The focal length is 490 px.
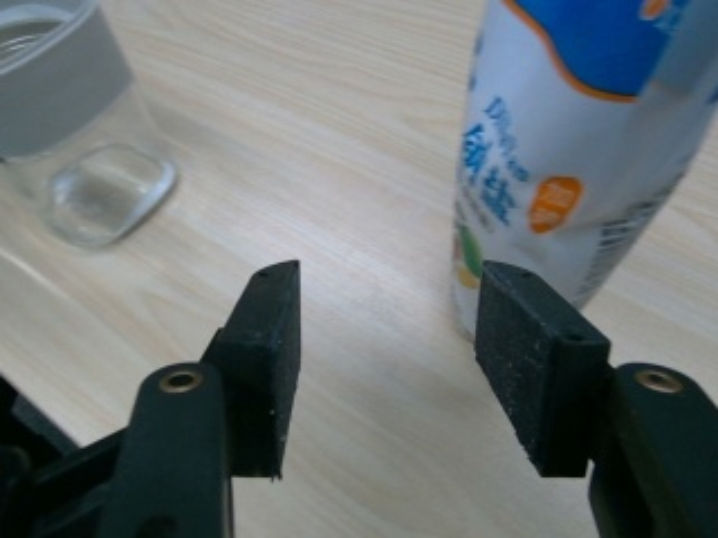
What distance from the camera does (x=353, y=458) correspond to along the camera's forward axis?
7.57 inches

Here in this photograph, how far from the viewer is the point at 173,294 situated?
235 millimetres

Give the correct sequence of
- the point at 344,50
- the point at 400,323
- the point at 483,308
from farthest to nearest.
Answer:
the point at 344,50
the point at 400,323
the point at 483,308

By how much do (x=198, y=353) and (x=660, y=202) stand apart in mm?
184

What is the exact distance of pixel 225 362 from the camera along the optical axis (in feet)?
0.237

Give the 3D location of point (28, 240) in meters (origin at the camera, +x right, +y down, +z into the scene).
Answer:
(-0.177, -0.015, 0.255)

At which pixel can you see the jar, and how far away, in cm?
[43, 106], 18.6 cm

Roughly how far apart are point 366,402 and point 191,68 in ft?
0.860

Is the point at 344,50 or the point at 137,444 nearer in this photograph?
the point at 137,444

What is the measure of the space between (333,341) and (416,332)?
0.124ft

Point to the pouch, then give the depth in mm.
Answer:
[593,144], 102 mm

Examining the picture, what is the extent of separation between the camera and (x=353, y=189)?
269 mm

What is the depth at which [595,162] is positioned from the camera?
10.4 centimetres

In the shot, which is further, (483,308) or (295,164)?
(295,164)

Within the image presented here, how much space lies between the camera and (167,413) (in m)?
0.060

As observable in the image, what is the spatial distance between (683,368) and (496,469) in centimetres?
9.4

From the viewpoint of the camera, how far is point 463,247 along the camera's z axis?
0.164 meters

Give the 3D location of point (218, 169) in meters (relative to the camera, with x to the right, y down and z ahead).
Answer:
(-0.081, -0.058, 0.280)

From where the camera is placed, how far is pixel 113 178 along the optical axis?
23.0 centimetres
